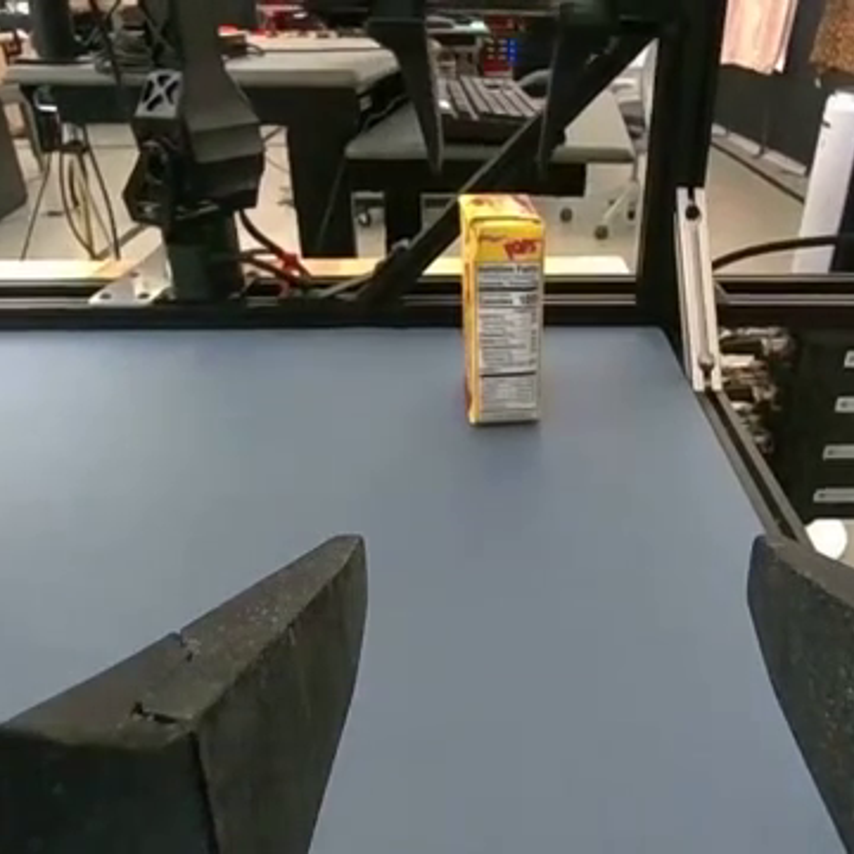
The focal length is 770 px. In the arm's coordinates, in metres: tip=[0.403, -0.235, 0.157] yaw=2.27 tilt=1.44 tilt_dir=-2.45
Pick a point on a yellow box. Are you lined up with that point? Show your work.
Yellow box: pixel (501, 224)
Spot straight below the gripper: below the picture
Offset right in the picture ≈ -0.006 m
Offset up in the picture ≈ 0.321 m
Picture right, in the arm's axes = (cos(yaw), sin(yaw)) = (cos(2.27), sin(2.27)) = (-0.644, 0.765)
Picture up, in the arm's axes = (-sin(yaw), cos(yaw)) = (-0.765, -0.644)
Move = offset right * picture right + offset up * picture up = -0.006 * (-0.644, 0.765) + 0.321 * (-0.765, -0.644) = (-0.242, -0.211) m
Target = tip + move = (0.403, -0.235) + (-0.242, -0.211) = (0.161, -0.446) m
Length of the move = sqrt((-0.242)^2 + (-0.211)^2) = 0.321 m
Lined up (within 0.02 m)? 0.321 >= 0.02, so no
